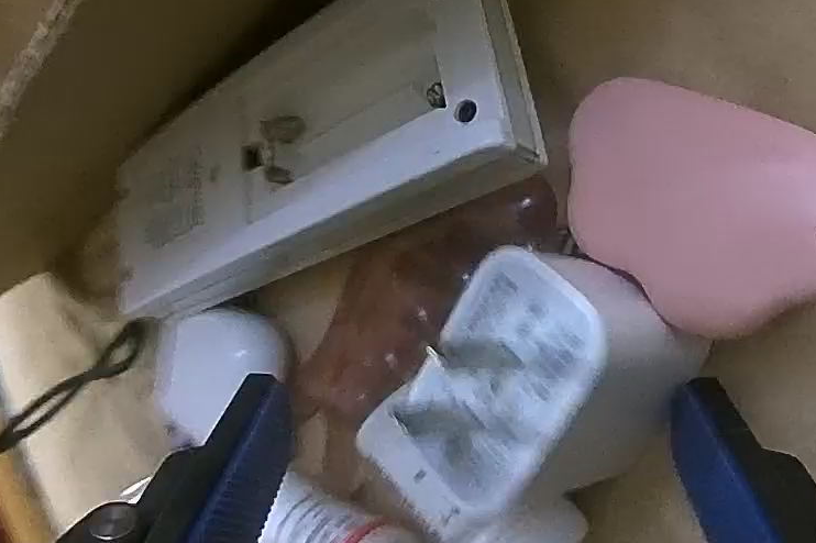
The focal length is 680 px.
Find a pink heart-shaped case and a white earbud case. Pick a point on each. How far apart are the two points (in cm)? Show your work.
Pink heart-shaped case: pixel (708, 210), depth ≈ 10.7 cm
White earbud case: pixel (220, 358), depth ≈ 16.9 cm
Offset across the image ≈ 11.4 cm
Depth offset = 16.9 - 10.7 = 6.2 cm
Total distance = sqrt(offset across the image^2 + depth offset^2) = sqrt(11.4^2 + 6.2^2) = 13.0 cm
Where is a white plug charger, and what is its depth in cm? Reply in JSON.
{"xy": [532, 388], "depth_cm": 9.9}
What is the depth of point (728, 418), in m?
0.10
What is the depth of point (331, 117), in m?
0.14
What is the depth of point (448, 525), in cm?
12.6
